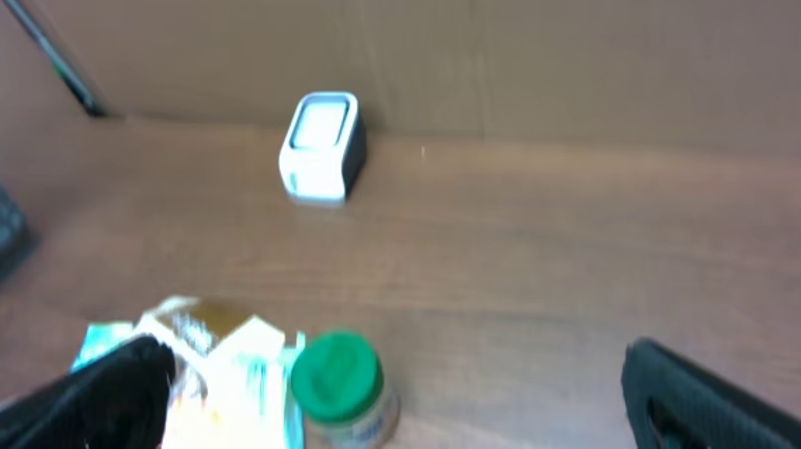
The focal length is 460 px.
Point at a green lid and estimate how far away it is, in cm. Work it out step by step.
Position in the image: (336, 371)
Edges: (295, 398), (377, 357)
Span in pixels = √((377 - 295)² + (398 - 357)²) = 92 px
Real span ≈ 6.4 cm
Depth = focal length × real span / span in pixels = 460 × 6.4 / 92 = 32.0 cm
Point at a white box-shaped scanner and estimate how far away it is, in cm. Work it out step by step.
Position in the image: (323, 146)
Edges: (323, 91), (323, 202)
Span in pixels = 202 - 91 = 111 px
Real span ≈ 14.8 cm
Depth = focal length × real span / span in pixels = 460 × 14.8 / 111 = 61.3 cm
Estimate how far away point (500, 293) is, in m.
0.447
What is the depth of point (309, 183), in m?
0.582
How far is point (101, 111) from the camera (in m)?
0.931
